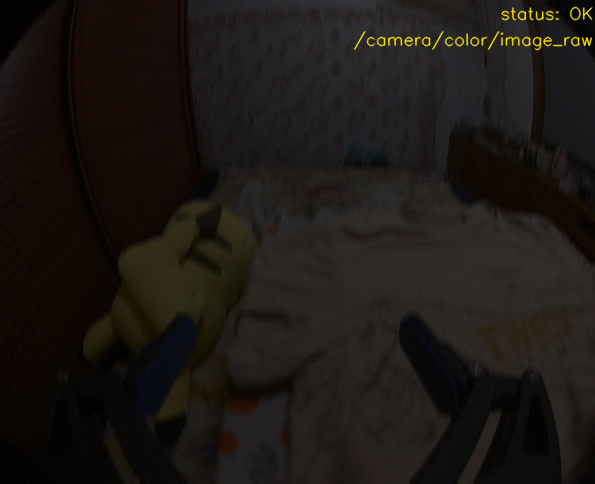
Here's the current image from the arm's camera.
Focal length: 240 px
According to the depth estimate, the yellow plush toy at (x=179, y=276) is 37.7 cm from the camera.
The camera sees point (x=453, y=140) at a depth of 182.7 cm.
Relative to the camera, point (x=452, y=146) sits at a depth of 187.1 cm.
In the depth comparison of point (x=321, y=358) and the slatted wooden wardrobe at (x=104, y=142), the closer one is point (x=321, y=358).
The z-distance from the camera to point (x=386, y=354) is 18.2 cm.
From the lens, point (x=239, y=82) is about 165.8 cm away.
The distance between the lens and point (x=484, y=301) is 20.9 cm.
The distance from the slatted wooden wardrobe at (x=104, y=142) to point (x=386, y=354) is 77.5 cm.
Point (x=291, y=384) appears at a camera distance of 16.3 cm.
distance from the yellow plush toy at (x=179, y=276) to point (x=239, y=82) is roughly 191.1 cm
